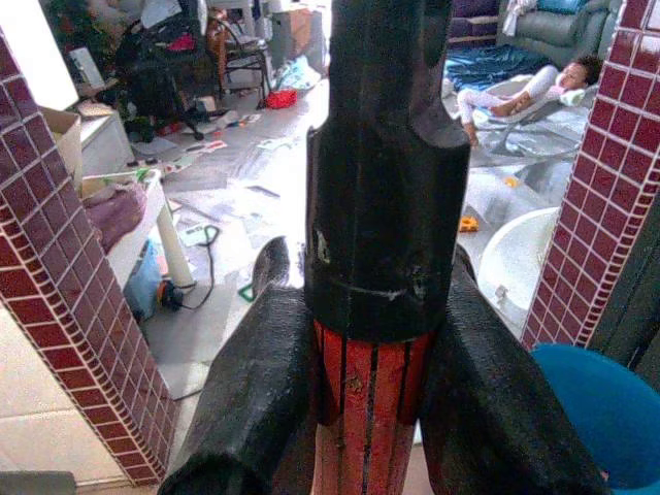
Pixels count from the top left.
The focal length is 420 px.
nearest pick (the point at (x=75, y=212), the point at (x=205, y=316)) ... The point at (x=75, y=212).
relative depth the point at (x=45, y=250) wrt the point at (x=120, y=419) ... -172 millimetres.
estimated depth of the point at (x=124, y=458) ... 820 millimetres.
